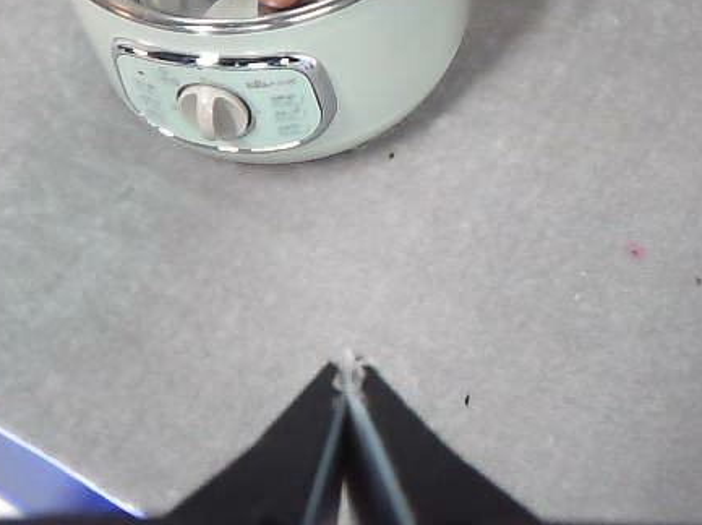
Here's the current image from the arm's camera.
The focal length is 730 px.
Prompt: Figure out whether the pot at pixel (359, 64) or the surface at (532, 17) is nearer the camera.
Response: That's the pot at pixel (359, 64).

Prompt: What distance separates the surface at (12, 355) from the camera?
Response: I'd say 43 cm.

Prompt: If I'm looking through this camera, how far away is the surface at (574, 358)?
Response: The surface at (574, 358) sits about 40 cm away.

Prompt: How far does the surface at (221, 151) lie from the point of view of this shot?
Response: The surface at (221, 151) sits about 43 cm away.

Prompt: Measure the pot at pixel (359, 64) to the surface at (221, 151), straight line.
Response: About 10 cm apart.

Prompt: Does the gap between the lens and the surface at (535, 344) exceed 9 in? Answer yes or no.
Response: Yes

